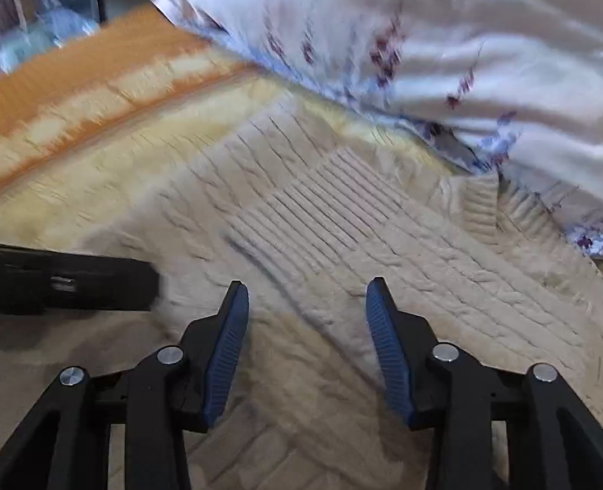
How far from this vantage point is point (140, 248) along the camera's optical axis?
0.150 m

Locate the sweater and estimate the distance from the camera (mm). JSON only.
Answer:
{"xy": [365, 230], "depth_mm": 159}

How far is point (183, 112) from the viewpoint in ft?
0.769

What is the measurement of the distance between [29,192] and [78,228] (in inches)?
2.46

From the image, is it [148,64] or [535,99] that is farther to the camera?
[148,64]

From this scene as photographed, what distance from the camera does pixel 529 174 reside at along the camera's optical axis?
0.574ft

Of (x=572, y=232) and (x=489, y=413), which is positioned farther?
(x=572, y=232)

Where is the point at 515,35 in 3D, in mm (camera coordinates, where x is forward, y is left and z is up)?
(146, -129, 121)

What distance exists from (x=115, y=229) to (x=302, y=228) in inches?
3.65

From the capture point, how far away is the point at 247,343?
13.2cm

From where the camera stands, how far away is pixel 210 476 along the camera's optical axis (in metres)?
0.106

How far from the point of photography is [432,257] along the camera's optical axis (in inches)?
6.10

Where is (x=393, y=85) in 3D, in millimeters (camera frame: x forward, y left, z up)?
(205, -62, 105)

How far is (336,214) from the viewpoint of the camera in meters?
0.164

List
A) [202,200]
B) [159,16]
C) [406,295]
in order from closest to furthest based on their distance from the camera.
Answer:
1. [406,295]
2. [202,200]
3. [159,16]

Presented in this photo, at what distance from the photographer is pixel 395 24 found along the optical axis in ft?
0.586

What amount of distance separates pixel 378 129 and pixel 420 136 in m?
0.032

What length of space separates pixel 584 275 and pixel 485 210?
88mm
